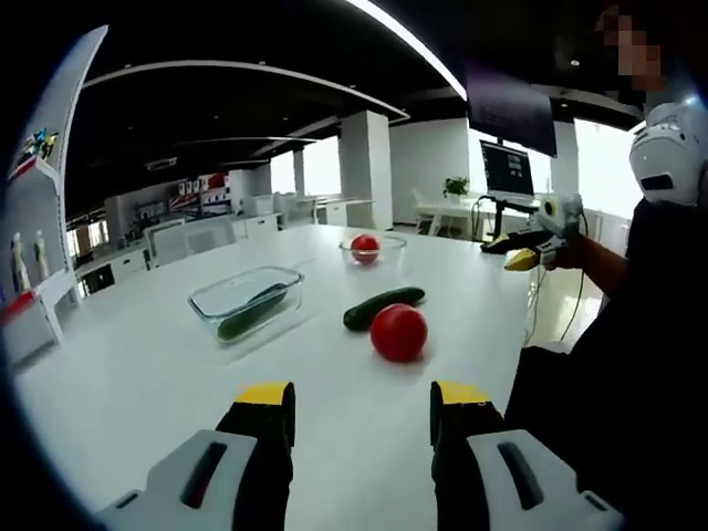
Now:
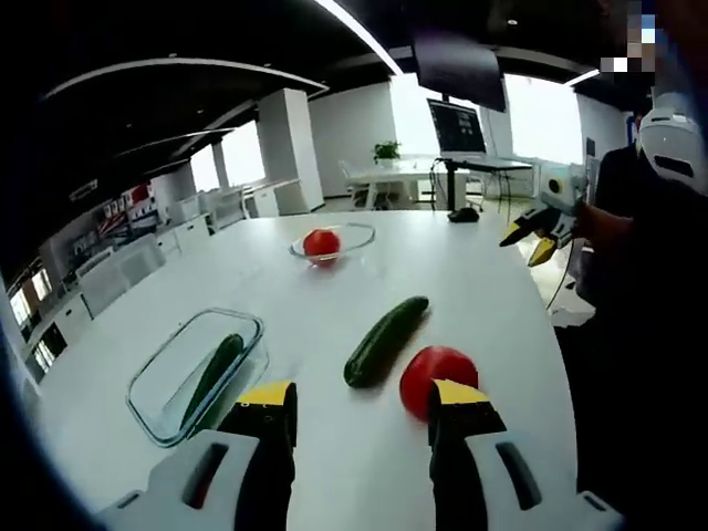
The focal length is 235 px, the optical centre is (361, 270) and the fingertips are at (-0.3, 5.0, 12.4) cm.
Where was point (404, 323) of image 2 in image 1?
[399, 300]
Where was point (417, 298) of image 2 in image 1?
[416, 288]
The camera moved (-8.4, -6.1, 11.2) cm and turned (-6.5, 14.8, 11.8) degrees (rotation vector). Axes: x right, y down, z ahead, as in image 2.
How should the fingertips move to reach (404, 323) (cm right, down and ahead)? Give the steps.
In image 1: (399, 300)
Lens distortion: small
Corrected for the turn = (399, 300) rotated by (6.5, -14.8, -11.8) degrees = (341, 271)
Parallax in x = 341 − 404 = -63 px
Pixels from centre = 341 − 361 = -20 px
Depth = (focal length × move right − pixels from centre × move ahead) / parallax = (235 × (-8.4) − (-20) × 11.2) / (-63) = (-1974 − (-224)) / (-63) = -1750 / (-63) = 27.8 cm
Right of the camera ≈ 5.3 cm
Down from the camera ≈ 6.5 cm
Offset = (right, down, depth) − fingertips = (5.3, 6.5, 27.8) − (-0.3, 5.0, 12.4) = (5.6, 1.5, 15.4) cm
Would the fingertips close on that exact spot? no
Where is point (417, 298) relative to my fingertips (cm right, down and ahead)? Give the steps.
In image 1: (416, 288)
Lens distortion: small
Corrected for the turn = (416, 288) rotated by (6.5, -14.8, -11.8) degrees = (354, 256)
Parallax in x = 354 − 417 = -63 px
Pixels from centre = 354 − 361 = -7 px
Depth = (focal length × move right − pixels from centre × move ahead) / parallax = (235 × (-8.4) − (-7) × 11.2) / (-63) = (-1974 − (-78.4)) / (-63) = -1895.6 / (-63) = 30.1 cm
Right of the camera ≈ 7.3 cm
Down from the camera ≈ 3.7 cm
Offset = (right, down, depth) − fingertips = (7.3, 3.7, 30.1) − (-0.3, 5.0, 12.4) = (7.6, -1.3, 17.7) cm
Would the fingertips close on that exact spot? no
